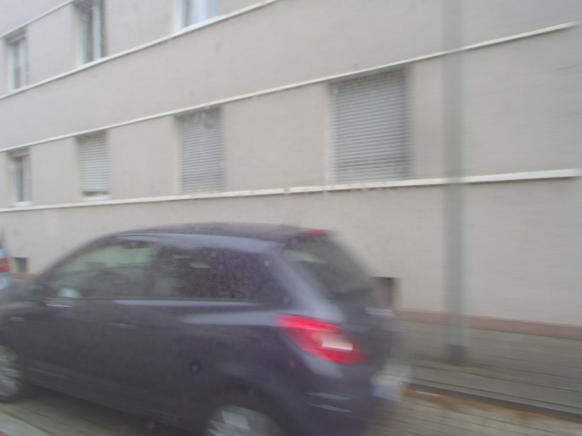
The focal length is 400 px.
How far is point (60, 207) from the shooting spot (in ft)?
29.9

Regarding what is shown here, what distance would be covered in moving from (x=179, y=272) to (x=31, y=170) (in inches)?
365

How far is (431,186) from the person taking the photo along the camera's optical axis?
542 cm

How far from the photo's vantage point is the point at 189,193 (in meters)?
7.52

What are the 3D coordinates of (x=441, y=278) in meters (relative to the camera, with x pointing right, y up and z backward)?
(1.94, -0.76, -5.37)

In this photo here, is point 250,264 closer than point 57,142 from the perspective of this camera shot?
Yes

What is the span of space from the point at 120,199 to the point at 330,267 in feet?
20.7

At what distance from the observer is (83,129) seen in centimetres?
873

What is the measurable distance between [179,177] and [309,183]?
113 inches

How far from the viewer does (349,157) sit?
19.9ft

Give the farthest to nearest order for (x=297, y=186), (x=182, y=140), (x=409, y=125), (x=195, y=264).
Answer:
(x=182, y=140) > (x=297, y=186) > (x=409, y=125) > (x=195, y=264)

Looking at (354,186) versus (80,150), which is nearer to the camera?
(354,186)

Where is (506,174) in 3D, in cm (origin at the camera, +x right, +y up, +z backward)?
(258, 50, -507)

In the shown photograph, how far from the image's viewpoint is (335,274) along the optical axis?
300cm

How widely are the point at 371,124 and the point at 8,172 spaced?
999 centimetres

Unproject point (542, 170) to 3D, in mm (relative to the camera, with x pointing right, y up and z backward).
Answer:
(2893, 524, -4913)

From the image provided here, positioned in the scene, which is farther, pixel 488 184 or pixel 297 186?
pixel 297 186

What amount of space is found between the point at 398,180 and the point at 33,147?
9094 mm

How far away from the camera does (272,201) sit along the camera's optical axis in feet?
21.4

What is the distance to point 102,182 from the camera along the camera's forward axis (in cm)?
867

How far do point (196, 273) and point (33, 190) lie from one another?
8970 millimetres

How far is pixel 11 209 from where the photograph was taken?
33.2ft

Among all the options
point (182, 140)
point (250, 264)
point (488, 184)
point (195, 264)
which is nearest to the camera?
point (250, 264)
